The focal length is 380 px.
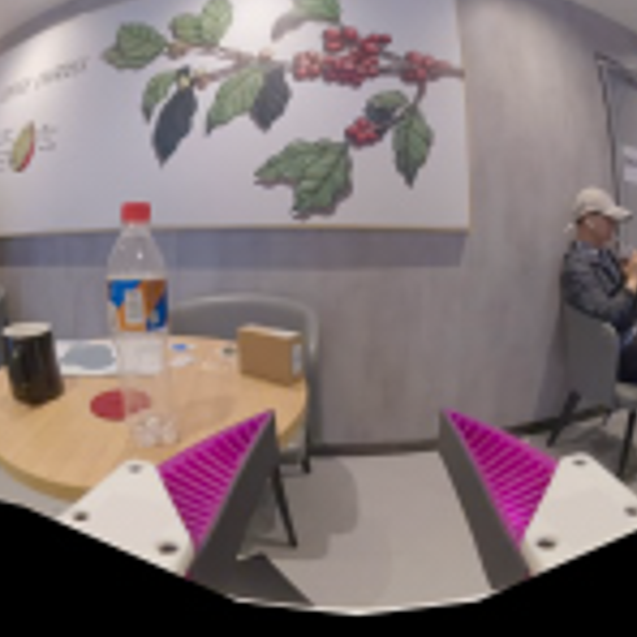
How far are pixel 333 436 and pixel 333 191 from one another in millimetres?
1069

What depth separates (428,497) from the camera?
137.8cm

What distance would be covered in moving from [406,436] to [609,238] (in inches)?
51.56

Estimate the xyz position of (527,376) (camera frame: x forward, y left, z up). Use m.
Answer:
(1.638, -1.011, -0.312)

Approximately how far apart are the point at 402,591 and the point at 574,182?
6.144ft

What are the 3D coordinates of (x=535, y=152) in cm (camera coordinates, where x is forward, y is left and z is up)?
(139.4, -98.9, 74.3)

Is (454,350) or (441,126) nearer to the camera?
(441,126)

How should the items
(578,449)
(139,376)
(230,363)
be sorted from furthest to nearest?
(578,449)
(230,363)
(139,376)

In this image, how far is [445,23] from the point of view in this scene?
1.211m

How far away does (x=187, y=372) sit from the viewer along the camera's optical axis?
58.1cm

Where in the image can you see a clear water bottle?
(139, 277)

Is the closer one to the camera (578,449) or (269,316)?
(269,316)

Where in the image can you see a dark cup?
(32, 363)

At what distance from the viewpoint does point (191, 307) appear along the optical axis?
1.363 meters

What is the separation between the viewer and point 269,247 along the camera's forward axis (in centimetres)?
147.3

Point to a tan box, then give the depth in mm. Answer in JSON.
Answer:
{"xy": [273, 350], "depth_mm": 552}

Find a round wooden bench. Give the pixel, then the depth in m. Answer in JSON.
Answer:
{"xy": [92, 441], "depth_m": 0.341}

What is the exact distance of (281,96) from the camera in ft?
4.266

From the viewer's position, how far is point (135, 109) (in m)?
1.295

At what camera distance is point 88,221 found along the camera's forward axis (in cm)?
140.7

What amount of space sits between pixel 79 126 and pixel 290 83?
1.015 m
